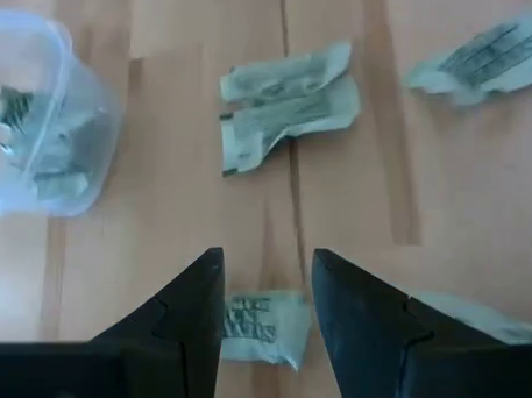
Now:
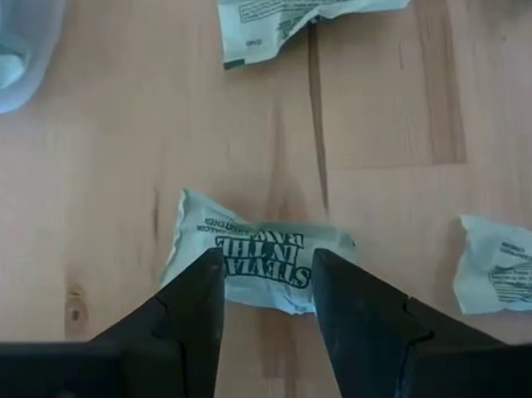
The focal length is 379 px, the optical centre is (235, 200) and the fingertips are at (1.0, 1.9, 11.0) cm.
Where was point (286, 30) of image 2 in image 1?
[267, 145]
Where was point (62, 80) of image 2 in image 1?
[114, 188]
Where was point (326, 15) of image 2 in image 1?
[292, 134]
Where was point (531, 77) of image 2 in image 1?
[477, 168]
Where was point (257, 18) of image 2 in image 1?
[247, 136]
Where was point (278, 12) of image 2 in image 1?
[261, 131]
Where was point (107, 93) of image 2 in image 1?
[144, 197]
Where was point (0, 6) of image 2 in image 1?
[72, 147]
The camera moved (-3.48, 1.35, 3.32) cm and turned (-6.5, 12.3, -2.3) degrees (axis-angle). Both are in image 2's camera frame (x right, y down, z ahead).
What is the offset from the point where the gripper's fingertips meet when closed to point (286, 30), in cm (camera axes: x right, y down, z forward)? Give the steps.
Match in image 1: (267, 145)
Lens distortion: small
Without the rotation = (267, 145) rotated by (6.5, -12.3, 2.3) degrees = (188, 99)
Disparity in x = 188 - 286 = -98 px
Pixels from centre = 188 - 235 = -47 px
Depth = (focal length * move right - pixels from centre * move ahead) / disparity = (379 * (-3.48) - (-47) * 3.32) / (-98) = (-1318.92 - (-156.04)) / (-98) = -1162.88 / (-98) = 11.9 cm
Right of the camera = (x - centre x) * depth / focal length = (286 - 235) * 11.9 / 379 = 1.6 cm
Down from the camera = (y - centre y) * depth / focal length = (30 - 200) * 11.9 / 379 = -5.3 cm
Offset = (right, down, depth) - fingertips = (1.6, -5.3, 11.9) - (1.0, 1.9, 11.0) = (0.6, -7.2, 0.9) cm
Is that point where the fingertips would close? no
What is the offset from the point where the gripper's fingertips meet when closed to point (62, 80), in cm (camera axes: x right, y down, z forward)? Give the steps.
Match in image 1: (114, 188)
Lens distortion: small
Without the rotation = (114, 188) rotated by (6.5, -12.3, 2.3) degrees = (16, 134)
Disparity in y = 134 - 80 = 54 px
Pixels from centre = 134 - 200 = -66 px
Depth = (focal length * move down - pixels from centre * move ahead) / disparity = (379 * 1.35 - (-66) * 3.32) / 54 = (511.65 - (-219.12)) / 54 = 730.77 / 54 = 13.5 cm
Right of the camera = (x - centre x) * depth / focal length = (62 - 235) * 13.5 / 379 = -6.2 cm
Down from the camera = (y - centre y) * depth / focal length = (80 - 200) * 13.5 / 379 = -4.3 cm
Offset = (right, down, depth) - fingertips = (-6.2, -4.3, 13.5) - (1.0, 1.9, 11.0) = (-7.2, -6.2, 2.5) cm
Is that point where the fingertips would close? no
